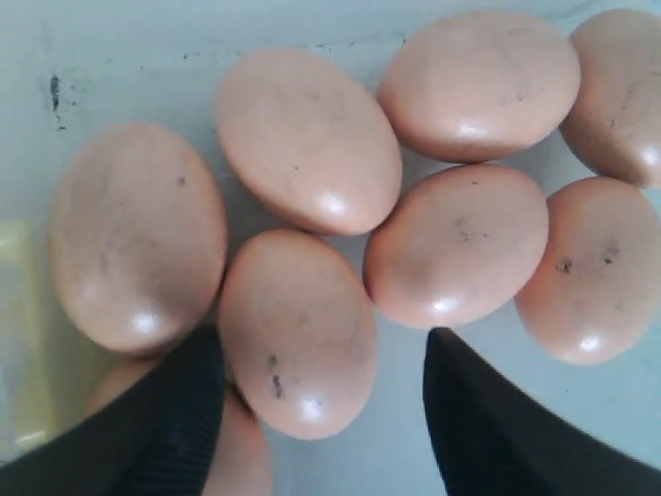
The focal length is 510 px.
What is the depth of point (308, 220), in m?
0.128
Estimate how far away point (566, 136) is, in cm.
16.4
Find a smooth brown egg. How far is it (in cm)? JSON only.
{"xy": [138, 231], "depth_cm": 11.3}
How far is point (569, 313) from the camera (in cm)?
14.9
